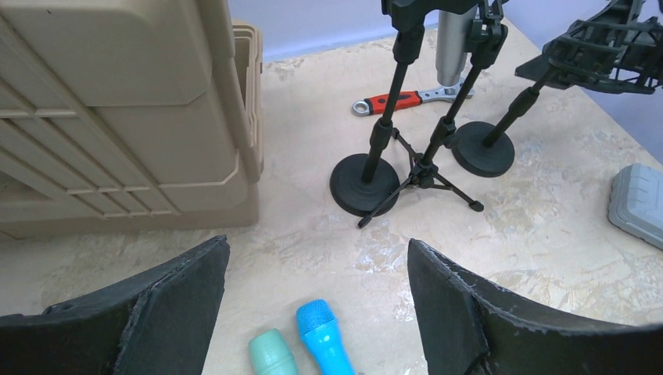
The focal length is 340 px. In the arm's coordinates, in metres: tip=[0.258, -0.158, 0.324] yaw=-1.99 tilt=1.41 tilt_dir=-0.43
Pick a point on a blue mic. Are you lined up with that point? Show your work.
Blue mic: pixel (322, 332)
Going straight down, the gripper lands at: (309, 341)
Offset right in the picture: about 0.014 m
Offset up in the picture: about 0.010 m
Picture right, in the arm's axes = (cos(yaw), sin(yaw)) = (cos(-1.99), sin(-1.99)) = (-0.407, -0.913)
Picture up, in the arm's axes = (-sin(yaw), cos(yaw)) = (0.913, -0.407)
Move = offset right * picture right + offset up * picture up = 0.014 * (-0.407, -0.913) + 0.010 * (0.913, -0.407) = (0.003, -0.017) m
New position = tip + move = (0.258, -0.158) + (0.003, -0.017) = (0.261, -0.175) m
Length of the move = sqrt(0.003^2 + (-0.017)^2) = 0.017 m
Lined up (within 0.02 m)? 0.017 < 0.02, so yes
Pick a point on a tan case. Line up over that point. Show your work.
Tan case: pixel (118, 117)
Going straight down, the gripper lands at: (309, 341)
Offset right in the picture: about -0.099 m
Offset up in the picture: about 0.058 m
Picture right, in the arm's axes = (cos(yaw), sin(yaw)) = (cos(-1.99), sin(-1.99)) = (-0.407, -0.913)
Picture up, in the arm's axes = (-sin(yaw), cos(yaw)) = (0.913, -0.407)
Move = offset right * picture right + offset up * picture up = -0.099 * (-0.407, -0.913) + 0.058 * (0.913, -0.407) = (0.093, 0.067) m
New position = tip + move = (0.258, -0.158) + (0.093, 0.067) = (0.351, -0.091) m
Length of the move = sqrt(0.093^2 + 0.067^2) = 0.115 m
Lined up before moving (within 0.02 m)? 0.115 >= 0.02, so no
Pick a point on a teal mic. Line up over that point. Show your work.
Teal mic: pixel (272, 352)
Going straight down, the gripper lands at: (309, 341)
Offset right in the picture: about -0.039 m
Offset up in the picture: about -0.012 m
Picture right, in the arm's axes = (cos(yaw), sin(yaw)) = (cos(-1.99), sin(-1.99)) = (-0.407, -0.913)
Picture up, in the arm's axes = (-sin(yaw), cos(yaw)) = (0.913, -0.407)
Move = offset right * picture right + offset up * picture up = -0.039 * (-0.407, -0.913) + (-0.012) * (0.913, -0.407) = (0.005, 0.040) m
New position = tip + move = (0.258, -0.158) + (0.005, 0.040) = (0.263, -0.118) m
Length of the move = sqrt(0.005^2 + 0.040^2) = 0.040 m
Lined up before moving (within 0.02 m)? 0.040 >= 0.02, so no
